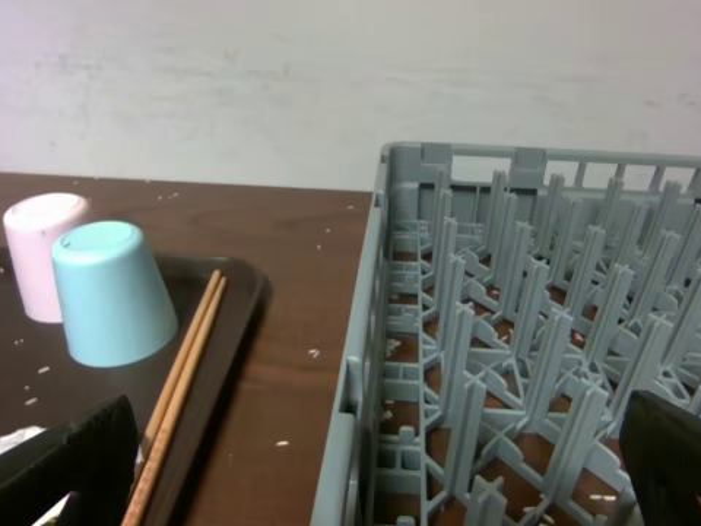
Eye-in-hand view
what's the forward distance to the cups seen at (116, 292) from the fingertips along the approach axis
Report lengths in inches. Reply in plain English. Ignoring sideways offset, the cups seen at (116, 292) is ahead of the fingertips along the approach axis by 8.0 in.
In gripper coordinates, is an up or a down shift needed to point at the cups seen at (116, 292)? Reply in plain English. In the gripper frame, the vertical direction toward the cups seen at (116, 292) is down.
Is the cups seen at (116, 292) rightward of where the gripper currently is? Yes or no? No.
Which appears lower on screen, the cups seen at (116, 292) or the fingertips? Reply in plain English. The fingertips are lower in the shot.
